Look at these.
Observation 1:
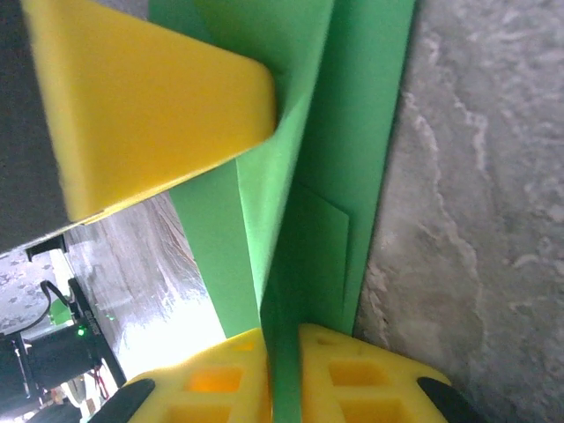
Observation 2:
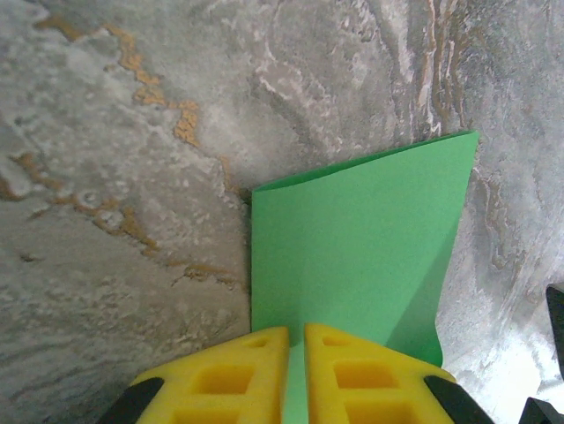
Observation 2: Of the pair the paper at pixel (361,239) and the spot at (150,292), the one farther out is the paper at pixel (361,239).
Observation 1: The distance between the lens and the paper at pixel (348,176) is 7 cm.
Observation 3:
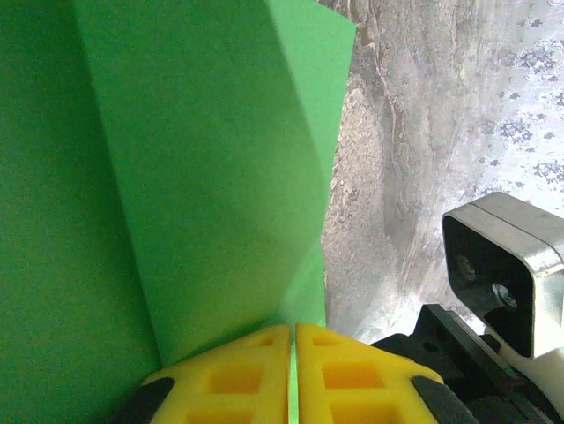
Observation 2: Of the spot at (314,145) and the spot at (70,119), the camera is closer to the spot at (70,119).
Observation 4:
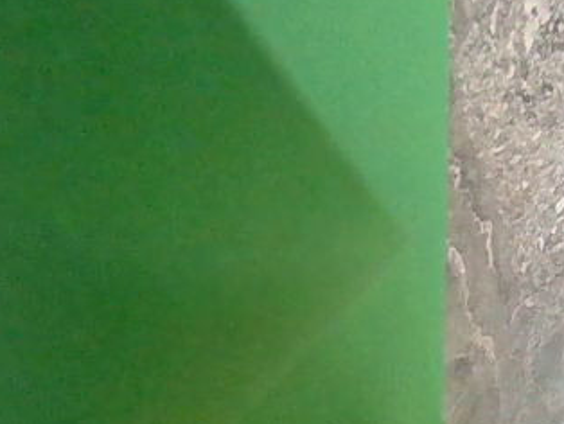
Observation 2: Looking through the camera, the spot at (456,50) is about 10 cm away.
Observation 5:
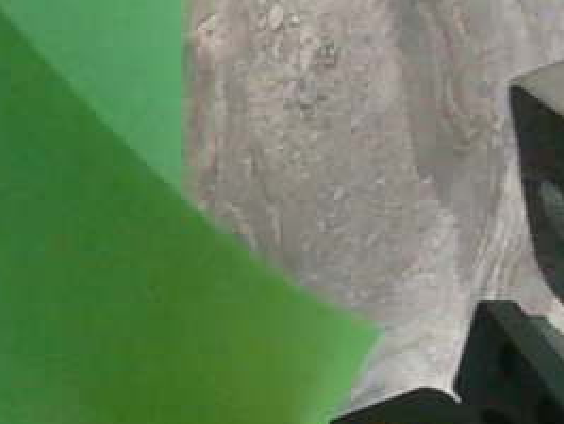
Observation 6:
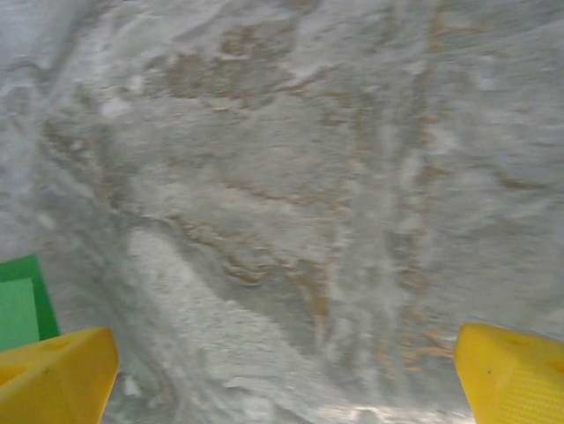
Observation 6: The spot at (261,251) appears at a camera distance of 19 cm.
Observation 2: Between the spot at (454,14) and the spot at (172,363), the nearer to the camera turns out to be the spot at (172,363).
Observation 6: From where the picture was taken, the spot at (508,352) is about 7 cm away.
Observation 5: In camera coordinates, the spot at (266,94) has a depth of 14 cm.
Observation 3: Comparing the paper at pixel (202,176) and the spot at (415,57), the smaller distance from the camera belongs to the paper at pixel (202,176).
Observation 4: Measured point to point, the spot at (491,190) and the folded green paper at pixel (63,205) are 7 cm apart.
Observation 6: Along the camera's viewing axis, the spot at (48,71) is 30 cm out.
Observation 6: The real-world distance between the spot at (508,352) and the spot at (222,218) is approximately 16 cm.
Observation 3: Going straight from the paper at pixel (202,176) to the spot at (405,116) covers 12 cm.
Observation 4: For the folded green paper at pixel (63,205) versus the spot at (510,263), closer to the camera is the folded green paper at pixel (63,205).
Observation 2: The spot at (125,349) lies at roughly 6 cm from the camera.
